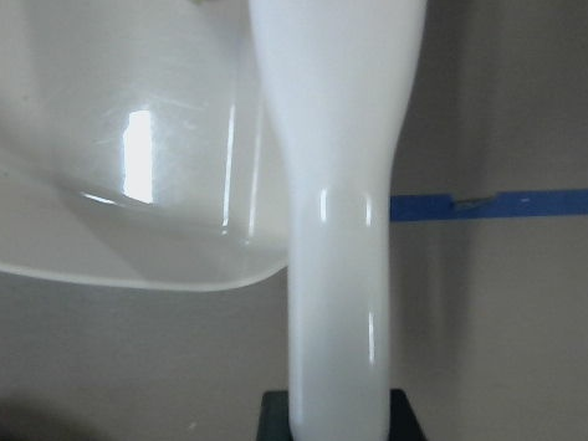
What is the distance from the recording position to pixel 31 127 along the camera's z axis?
0.22m

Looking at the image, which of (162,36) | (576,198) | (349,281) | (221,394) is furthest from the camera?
(221,394)

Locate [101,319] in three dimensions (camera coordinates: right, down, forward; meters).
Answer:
(-0.081, 0.042, 0.241)

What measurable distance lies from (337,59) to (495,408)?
0.20 meters

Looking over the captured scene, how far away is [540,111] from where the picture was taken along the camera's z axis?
22.2 cm

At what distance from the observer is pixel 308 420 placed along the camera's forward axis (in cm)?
12.1

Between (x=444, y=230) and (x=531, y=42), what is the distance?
7.9 cm

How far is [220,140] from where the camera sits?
0.683ft

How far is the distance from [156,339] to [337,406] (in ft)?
0.47

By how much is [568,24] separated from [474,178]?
6.6 centimetres

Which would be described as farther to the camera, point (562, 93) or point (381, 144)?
point (562, 93)

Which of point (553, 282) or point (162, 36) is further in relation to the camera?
point (553, 282)

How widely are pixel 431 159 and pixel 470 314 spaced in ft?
0.23

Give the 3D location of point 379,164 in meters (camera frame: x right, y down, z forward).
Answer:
(0.018, -0.012, 0.121)

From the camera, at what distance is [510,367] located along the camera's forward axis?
0.832ft

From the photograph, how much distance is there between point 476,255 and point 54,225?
0.559 ft

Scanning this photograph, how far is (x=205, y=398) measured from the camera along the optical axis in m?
0.25

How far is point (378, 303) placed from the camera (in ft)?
0.40

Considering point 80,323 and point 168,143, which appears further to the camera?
point 80,323

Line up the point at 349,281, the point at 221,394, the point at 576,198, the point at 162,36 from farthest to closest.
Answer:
the point at 221,394 > the point at 576,198 > the point at 162,36 > the point at 349,281

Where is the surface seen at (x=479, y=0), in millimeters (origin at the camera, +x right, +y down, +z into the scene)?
(68, -81, 210)

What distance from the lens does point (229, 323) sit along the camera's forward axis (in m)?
0.24

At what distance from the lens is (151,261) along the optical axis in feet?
0.75
